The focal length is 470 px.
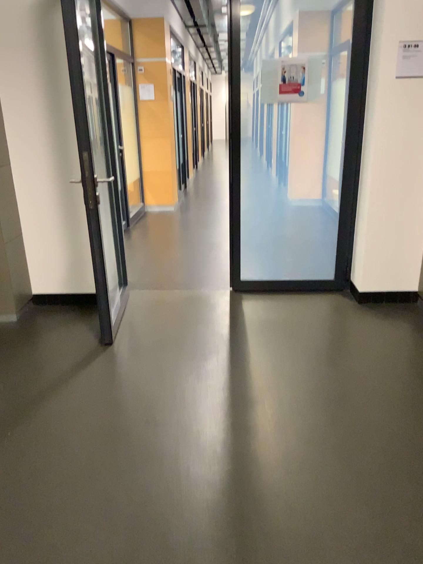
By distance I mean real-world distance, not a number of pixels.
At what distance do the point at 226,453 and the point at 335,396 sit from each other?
0.72 m

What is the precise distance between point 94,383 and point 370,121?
2.56 metres

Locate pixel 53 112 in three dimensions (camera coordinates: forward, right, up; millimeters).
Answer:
(3188, -1077, 1116)

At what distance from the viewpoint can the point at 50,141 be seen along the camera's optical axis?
3.24m

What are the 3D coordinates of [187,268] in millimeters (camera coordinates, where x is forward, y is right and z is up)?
(4539, -227, 68)

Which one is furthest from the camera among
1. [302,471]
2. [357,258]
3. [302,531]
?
[357,258]

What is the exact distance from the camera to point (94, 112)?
256 centimetres

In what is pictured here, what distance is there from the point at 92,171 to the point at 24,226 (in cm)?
104

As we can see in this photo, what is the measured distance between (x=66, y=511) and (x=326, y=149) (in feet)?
9.33

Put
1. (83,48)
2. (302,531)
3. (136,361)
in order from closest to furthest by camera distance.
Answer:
(302,531) → (83,48) → (136,361)

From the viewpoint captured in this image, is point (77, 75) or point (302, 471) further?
point (77, 75)

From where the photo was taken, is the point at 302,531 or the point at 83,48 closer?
the point at 302,531

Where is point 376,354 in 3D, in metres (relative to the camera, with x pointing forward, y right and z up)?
(2.86, 1.02, -0.48)

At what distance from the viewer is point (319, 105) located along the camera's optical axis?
132 inches

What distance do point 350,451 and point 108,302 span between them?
77.3 inches

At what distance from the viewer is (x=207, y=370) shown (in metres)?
2.75

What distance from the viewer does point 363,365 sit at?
9.00ft

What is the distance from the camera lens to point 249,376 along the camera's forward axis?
105 inches

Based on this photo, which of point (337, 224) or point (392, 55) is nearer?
point (392, 55)

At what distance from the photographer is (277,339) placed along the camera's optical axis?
310cm

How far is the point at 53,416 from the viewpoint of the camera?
2344 millimetres

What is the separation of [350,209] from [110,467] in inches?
101

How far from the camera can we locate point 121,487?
1885 millimetres
